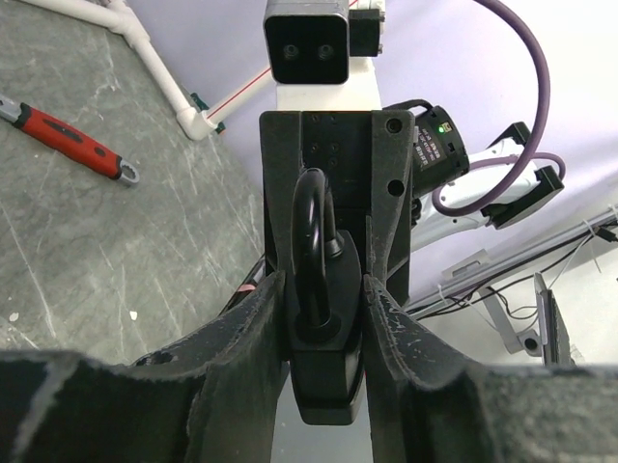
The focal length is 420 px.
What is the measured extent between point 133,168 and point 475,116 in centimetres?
58.6

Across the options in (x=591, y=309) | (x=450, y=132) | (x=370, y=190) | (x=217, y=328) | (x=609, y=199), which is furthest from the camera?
(x=591, y=309)

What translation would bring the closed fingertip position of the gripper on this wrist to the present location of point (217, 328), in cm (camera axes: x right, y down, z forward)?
(-2.7, 0.3, -5.3)

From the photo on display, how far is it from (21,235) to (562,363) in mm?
767

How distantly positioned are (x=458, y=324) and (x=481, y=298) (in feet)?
0.617

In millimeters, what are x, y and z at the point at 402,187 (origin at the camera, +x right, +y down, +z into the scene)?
(45, -21, 196)

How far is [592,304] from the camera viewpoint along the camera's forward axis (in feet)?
3.232

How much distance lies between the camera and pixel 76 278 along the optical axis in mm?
394

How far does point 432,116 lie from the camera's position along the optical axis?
0.291m

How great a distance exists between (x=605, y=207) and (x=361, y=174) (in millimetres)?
765

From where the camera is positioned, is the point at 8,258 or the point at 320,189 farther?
the point at 8,258

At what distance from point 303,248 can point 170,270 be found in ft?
1.387

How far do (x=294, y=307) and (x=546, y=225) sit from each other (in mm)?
865

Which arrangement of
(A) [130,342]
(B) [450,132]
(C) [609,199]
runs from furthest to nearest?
1. (C) [609,199]
2. (A) [130,342]
3. (B) [450,132]

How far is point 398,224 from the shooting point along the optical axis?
0.208 meters

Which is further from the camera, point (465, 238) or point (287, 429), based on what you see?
point (465, 238)

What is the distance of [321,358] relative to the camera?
4.87 inches

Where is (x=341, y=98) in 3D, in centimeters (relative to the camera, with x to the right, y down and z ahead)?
(1.8, -7.3, 22.8)

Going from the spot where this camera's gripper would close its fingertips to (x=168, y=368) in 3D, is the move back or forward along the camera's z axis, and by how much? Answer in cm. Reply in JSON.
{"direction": "back", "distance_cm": 7.8}

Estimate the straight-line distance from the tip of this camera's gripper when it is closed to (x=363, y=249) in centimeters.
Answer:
7.1

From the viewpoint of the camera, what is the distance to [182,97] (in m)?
0.680

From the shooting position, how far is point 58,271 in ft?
1.260

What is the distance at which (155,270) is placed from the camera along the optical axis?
1.583 feet

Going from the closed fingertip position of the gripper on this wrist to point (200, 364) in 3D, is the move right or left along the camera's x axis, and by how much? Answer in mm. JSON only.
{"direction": "left", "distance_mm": 25}

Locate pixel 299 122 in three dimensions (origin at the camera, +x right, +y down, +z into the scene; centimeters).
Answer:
(-0.4, -5.5, 21.1)

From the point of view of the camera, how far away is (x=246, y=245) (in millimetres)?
675

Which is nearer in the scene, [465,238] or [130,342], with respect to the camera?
[130,342]
